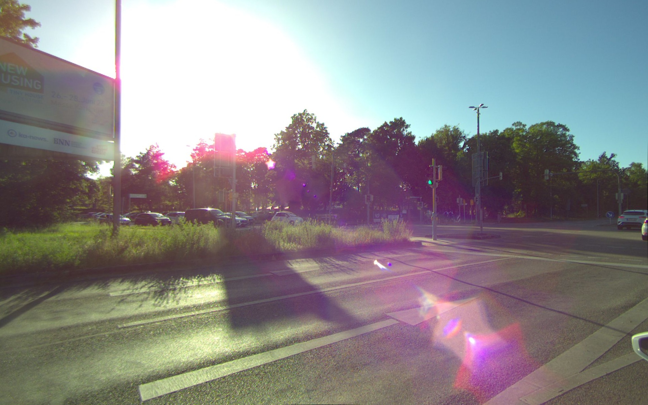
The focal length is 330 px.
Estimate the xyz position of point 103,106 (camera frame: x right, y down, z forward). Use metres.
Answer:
(-5.79, -2.45, 8.63)

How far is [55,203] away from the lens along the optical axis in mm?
27879

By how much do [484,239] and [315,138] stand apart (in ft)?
134

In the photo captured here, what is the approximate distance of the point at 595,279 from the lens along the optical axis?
21.9ft

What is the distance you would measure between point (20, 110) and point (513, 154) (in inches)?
2905

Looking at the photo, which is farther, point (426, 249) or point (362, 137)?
point (362, 137)

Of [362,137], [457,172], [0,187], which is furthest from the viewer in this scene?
[362,137]

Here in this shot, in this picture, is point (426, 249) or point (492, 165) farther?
point (492, 165)

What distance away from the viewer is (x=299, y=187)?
55.7 m

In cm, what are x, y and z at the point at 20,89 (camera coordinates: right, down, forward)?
(-648, -234, 703)

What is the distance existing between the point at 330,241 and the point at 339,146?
2401 inches

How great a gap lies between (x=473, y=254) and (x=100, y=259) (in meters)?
9.47

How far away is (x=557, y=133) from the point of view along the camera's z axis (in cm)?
7555

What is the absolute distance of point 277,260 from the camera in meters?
8.43

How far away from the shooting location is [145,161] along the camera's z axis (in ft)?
220

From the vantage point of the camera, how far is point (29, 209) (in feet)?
72.4

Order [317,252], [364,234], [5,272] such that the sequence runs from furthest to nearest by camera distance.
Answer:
[364,234]
[317,252]
[5,272]

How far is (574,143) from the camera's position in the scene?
7659 centimetres

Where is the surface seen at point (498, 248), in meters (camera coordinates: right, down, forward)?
(5.75, 1.40, 11.11)

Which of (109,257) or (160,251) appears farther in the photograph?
(160,251)

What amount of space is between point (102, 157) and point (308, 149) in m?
44.3

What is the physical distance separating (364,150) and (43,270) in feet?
195

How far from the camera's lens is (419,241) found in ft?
42.0
